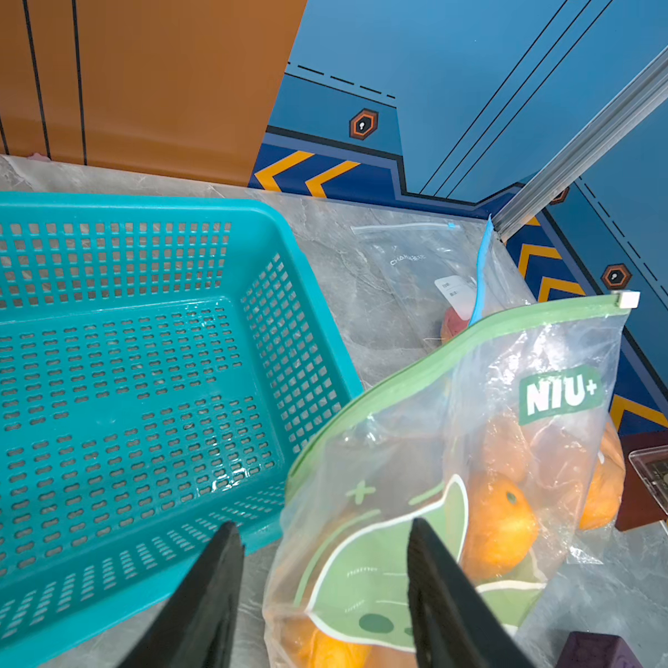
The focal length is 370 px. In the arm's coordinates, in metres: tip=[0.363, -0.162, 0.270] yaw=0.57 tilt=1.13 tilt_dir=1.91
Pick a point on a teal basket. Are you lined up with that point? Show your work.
Teal basket: pixel (79, 367)
Spot straight below the gripper: (180, 584)
Gap right in the image ~ -0.115 m
Gap up in the image ~ 0.147 m
Image right, in the arm's axes = (cos(yaw), sin(yaw)) = (cos(0.57), sin(0.57)) = (0.842, 0.540)
Image up, in the arm's axes = (-sin(yaw), cos(yaw)) = (-0.540, 0.842)
Move = gap right * image right + gap up * image up = -0.115 * (0.842, 0.540) + 0.147 * (-0.540, 0.842) = (-0.176, 0.062) m
Goal = tip + move = (0.363, -0.162) + (-0.176, 0.062) = (0.187, -0.100) m
Length of the move = sqrt((-0.176)**2 + 0.062**2) = 0.187 m
Lined up (within 0.02 m)? 0.187 >= 0.02, so no
